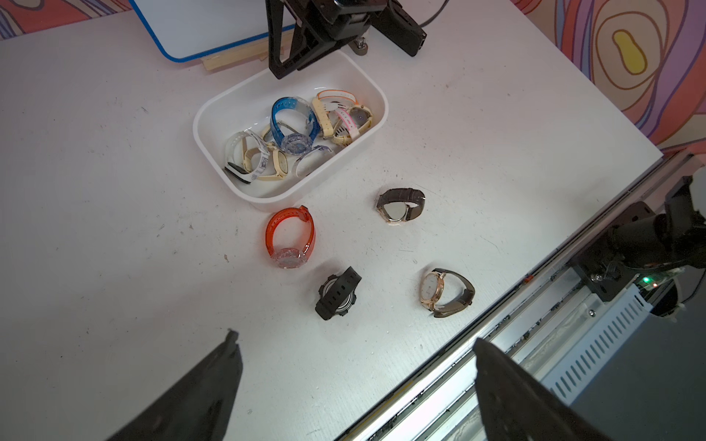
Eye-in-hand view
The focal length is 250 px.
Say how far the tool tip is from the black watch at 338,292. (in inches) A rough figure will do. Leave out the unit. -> 7
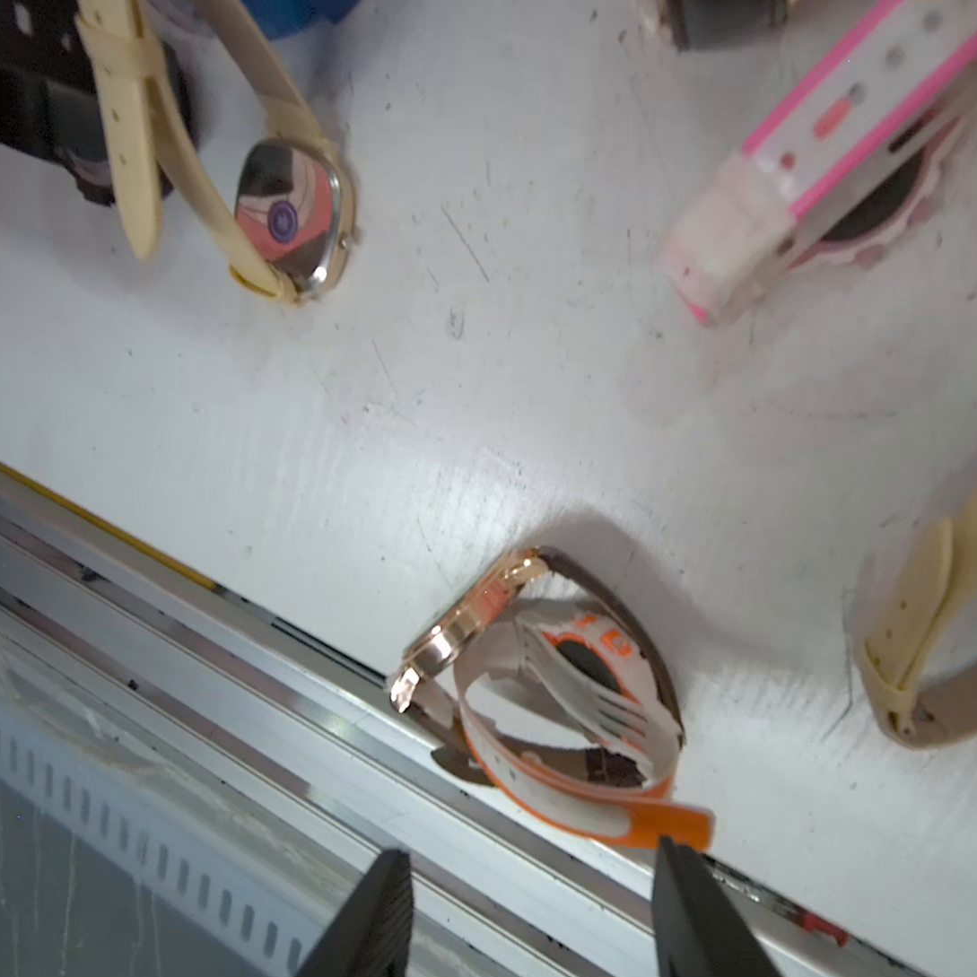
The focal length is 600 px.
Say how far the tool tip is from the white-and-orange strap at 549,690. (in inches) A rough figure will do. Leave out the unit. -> 2
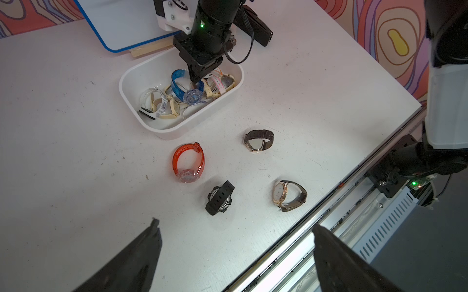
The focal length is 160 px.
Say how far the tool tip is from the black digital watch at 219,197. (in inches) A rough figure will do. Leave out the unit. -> 7
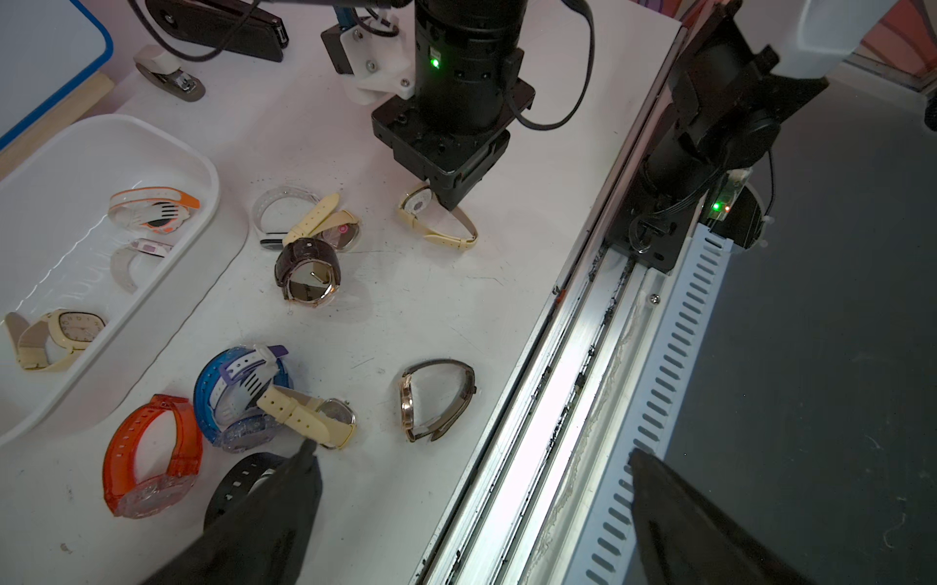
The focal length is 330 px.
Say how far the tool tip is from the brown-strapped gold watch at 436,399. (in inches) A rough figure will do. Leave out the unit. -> 8
